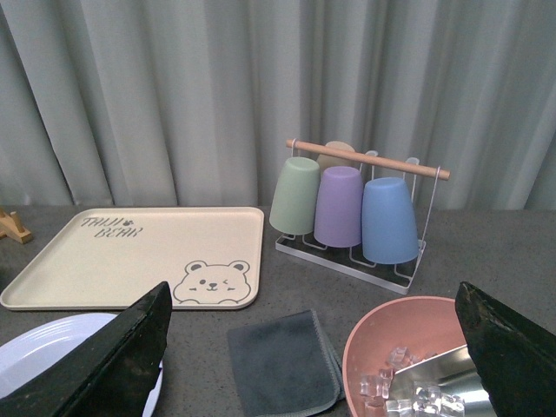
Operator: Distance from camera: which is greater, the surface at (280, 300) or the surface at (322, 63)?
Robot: It's the surface at (322, 63).
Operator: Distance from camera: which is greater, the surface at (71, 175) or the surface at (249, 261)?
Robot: It's the surface at (71, 175).
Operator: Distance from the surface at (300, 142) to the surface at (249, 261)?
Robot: About 0.215 meters.
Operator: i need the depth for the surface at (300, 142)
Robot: The camera is 0.570 meters from the surface at (300, 142).
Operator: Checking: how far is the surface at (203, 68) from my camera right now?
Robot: 0.600 meters.
